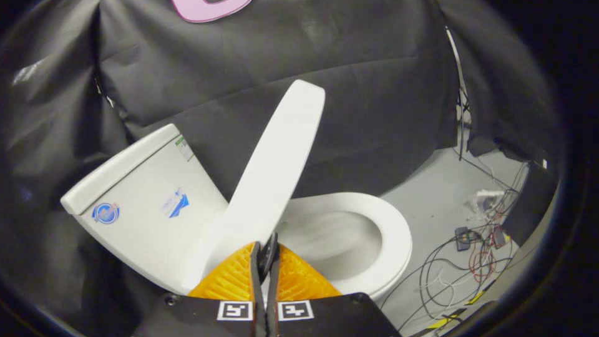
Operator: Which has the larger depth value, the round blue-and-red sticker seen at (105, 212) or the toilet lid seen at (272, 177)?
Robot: The round blue-and-red sticker
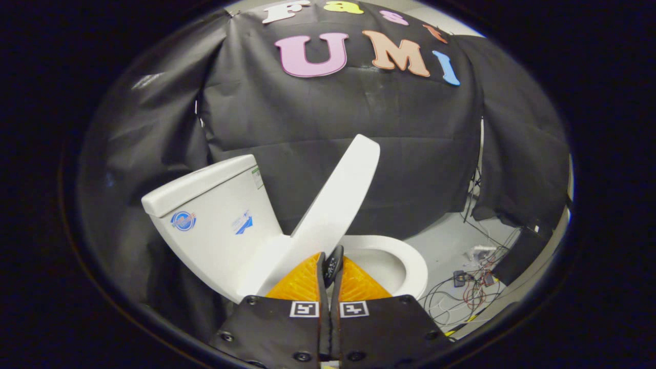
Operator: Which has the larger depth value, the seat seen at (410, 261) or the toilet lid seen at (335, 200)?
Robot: The seat
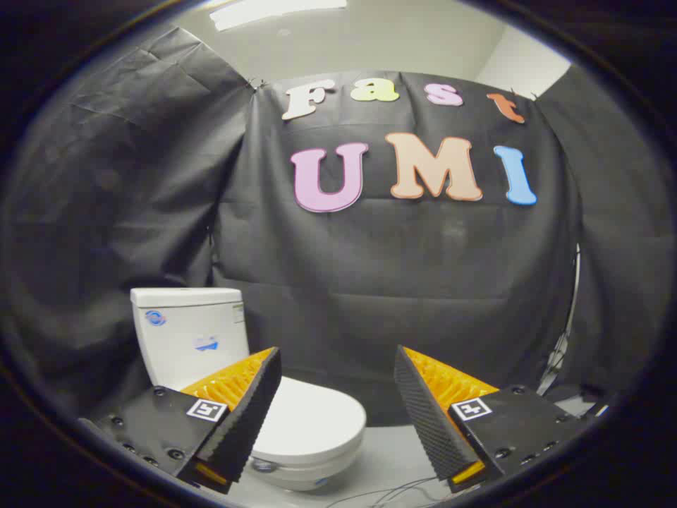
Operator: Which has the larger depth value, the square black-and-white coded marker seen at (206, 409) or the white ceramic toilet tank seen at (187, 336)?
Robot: The white ceramic toilet tank
